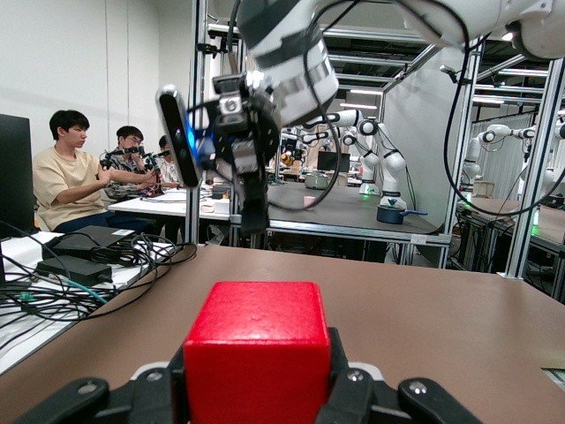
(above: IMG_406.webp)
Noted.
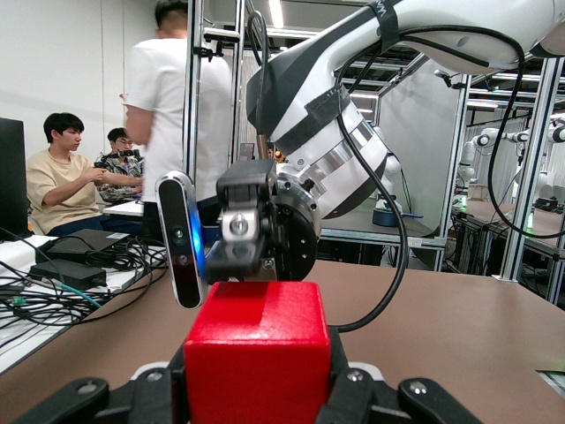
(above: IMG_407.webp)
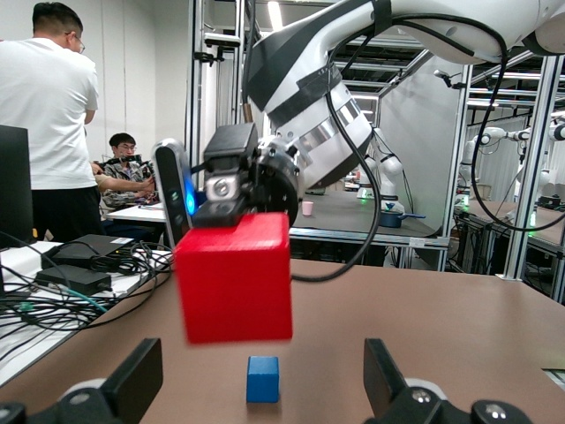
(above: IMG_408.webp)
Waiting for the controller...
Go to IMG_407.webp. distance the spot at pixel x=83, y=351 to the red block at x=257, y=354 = 666 mm
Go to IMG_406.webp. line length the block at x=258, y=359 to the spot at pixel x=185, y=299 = 802 mm
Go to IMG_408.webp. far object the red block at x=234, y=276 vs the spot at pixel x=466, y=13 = The spot at pixel x=466, y=13
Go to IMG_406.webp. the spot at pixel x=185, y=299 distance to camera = 872 mm
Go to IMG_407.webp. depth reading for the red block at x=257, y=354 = 109 mm
